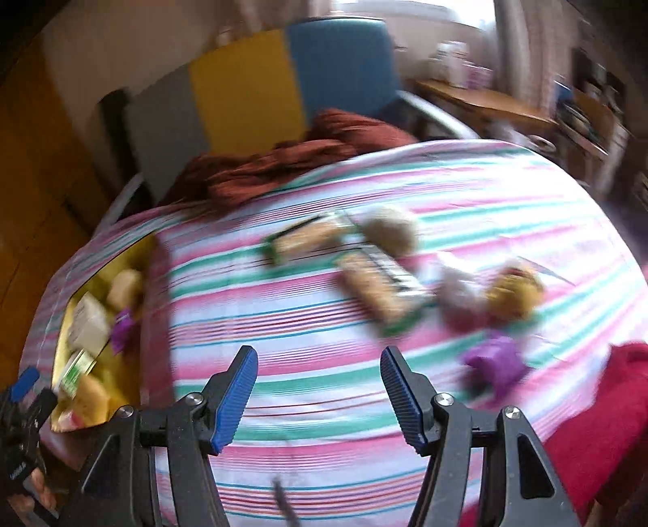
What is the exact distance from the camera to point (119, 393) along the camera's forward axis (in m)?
0.230

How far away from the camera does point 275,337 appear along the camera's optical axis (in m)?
0.245

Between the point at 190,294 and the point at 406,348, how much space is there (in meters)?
0.268

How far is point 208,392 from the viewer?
0.255ft

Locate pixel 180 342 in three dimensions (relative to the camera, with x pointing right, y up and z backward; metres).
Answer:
(-0.163, -0.071, -0.256)

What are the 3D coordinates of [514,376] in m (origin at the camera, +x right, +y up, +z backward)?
(0.163, -0.077, -0.148)

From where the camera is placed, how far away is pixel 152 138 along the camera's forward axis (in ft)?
2.403

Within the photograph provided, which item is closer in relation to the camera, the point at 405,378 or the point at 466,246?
the point at 405,378

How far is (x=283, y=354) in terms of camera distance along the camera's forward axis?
0.232 m

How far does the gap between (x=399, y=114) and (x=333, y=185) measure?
67.4cm

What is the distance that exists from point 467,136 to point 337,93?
0.493 meters

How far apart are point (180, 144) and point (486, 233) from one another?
41.26 inches

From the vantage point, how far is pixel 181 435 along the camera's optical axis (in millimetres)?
54

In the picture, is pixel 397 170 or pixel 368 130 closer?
pixel 397 170

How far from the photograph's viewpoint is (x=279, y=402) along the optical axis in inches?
8.02

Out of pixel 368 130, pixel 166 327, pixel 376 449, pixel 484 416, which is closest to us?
pixel 484 416

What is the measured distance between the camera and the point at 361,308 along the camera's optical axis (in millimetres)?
249

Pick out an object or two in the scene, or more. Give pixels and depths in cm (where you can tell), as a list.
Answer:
- red garment (599, 405)
- brown ball (391, 233): 26.2 cm
- purple packet (494, 362): 16.0 cm
